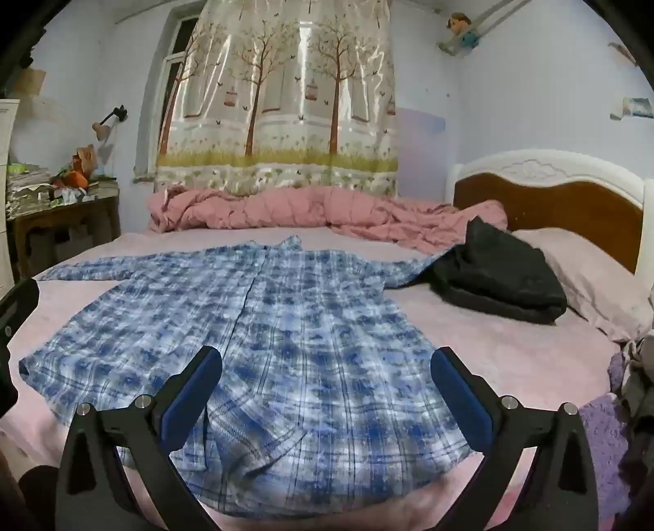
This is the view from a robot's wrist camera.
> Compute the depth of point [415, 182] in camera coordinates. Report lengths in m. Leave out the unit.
1.51
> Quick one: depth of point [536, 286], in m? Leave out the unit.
0.34
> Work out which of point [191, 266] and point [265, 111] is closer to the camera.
point [191, 266]
